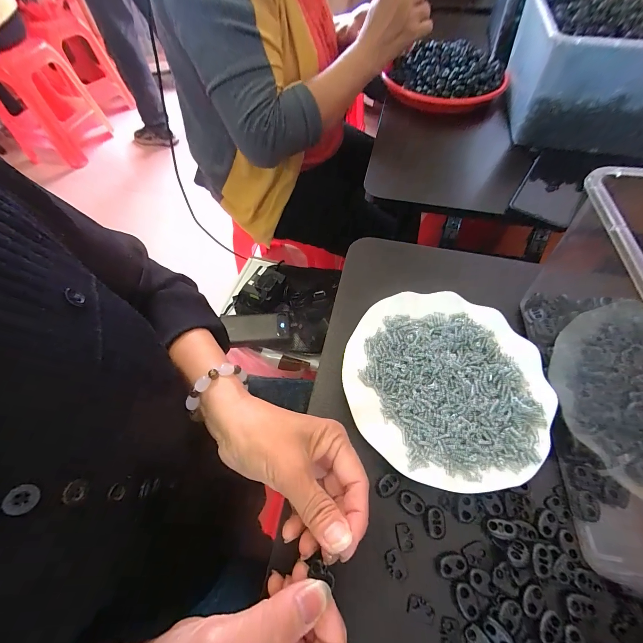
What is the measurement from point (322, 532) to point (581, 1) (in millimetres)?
831

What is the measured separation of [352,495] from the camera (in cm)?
19.8

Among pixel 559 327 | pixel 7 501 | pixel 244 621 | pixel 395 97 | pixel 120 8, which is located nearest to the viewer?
pixel 7 501

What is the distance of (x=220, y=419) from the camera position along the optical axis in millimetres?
216

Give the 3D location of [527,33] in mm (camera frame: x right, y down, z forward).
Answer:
(384, -536, 556)

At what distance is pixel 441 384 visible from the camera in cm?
27.5

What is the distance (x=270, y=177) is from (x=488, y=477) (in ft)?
2.08

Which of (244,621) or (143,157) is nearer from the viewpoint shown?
(244,621)

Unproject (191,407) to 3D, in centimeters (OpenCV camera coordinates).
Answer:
(-10.5, 6.9, 24.1)

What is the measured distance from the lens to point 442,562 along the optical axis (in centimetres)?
22.4

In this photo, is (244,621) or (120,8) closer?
(244,621)

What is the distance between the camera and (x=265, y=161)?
0.56 metres

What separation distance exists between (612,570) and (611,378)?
15.1 centimetres

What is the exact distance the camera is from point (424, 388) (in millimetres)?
276

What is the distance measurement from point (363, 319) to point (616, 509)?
0.825ft

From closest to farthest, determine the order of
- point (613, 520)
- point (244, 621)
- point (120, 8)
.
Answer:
1. point (244, 621)
2. point (613, 520)
3. point (120, 8)

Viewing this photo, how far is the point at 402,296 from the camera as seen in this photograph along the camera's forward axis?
32.1cm

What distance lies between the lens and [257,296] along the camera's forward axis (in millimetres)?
666

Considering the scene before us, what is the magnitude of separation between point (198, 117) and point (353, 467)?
684 mm

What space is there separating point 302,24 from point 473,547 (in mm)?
751

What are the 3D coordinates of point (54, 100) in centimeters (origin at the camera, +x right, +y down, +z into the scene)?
(-166.3, -137.5, 185.4)

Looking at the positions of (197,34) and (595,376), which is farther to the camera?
(197,34)

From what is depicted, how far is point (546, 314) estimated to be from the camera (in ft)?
1.03
